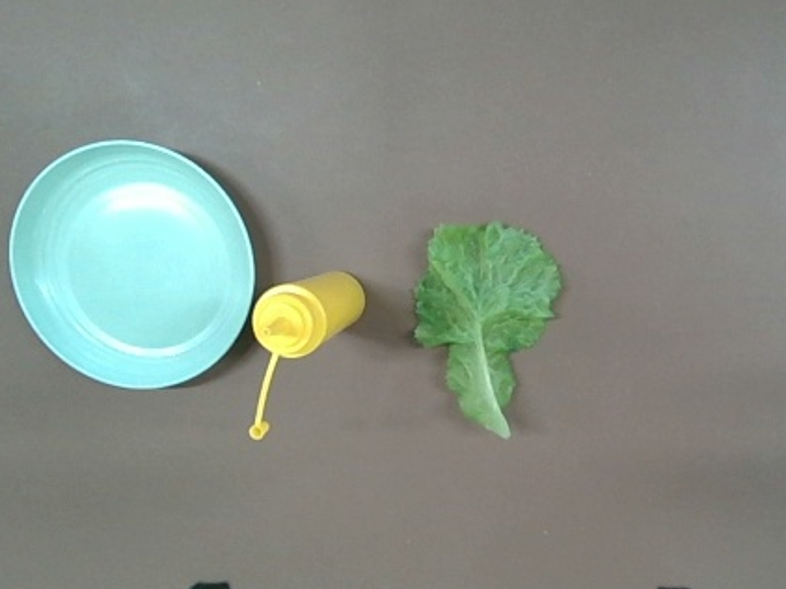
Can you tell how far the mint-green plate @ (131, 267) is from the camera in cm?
59.2 centimeters
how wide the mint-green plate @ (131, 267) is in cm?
19.9 centimeters
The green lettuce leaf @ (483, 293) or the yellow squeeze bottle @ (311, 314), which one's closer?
the yellow squeeze bottle
